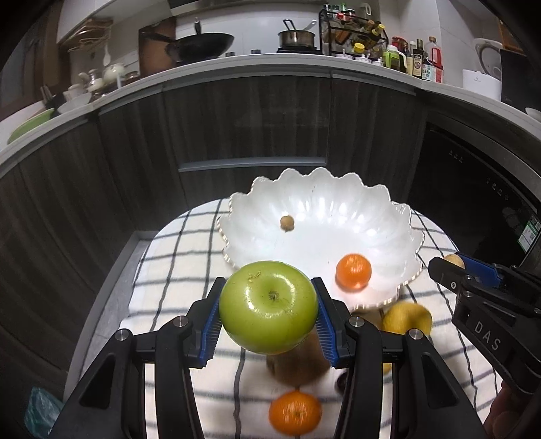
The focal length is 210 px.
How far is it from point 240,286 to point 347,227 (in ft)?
0.99

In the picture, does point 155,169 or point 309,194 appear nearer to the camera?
point 309,194

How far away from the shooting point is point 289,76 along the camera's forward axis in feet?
1.80

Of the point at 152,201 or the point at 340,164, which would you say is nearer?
the point at 340,164

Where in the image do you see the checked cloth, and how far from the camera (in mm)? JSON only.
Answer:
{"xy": [176, 256], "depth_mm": 314}

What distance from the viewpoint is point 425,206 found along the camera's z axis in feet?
2.17

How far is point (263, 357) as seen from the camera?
19.5 centimetres

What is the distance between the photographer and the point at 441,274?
116mm

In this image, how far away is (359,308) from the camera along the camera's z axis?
0.582 feet

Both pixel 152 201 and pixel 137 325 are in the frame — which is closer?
pixel 137 325

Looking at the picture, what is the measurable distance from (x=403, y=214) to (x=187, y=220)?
39.0 centimetres

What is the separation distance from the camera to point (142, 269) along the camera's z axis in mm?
291

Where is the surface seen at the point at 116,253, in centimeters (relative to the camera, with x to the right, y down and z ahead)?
(-75.6, 12.1, 83.7)

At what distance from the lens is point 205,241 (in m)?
0.34

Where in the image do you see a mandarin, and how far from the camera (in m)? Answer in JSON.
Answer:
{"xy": [353, 272], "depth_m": 0.230}

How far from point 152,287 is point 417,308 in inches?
13.70

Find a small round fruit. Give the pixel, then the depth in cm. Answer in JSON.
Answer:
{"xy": [286, 223], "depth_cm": 33.6}

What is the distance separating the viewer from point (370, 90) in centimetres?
54.6

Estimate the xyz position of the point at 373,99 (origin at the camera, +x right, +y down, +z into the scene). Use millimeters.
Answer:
(378, -464, 568)

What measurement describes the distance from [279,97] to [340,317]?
709 mm
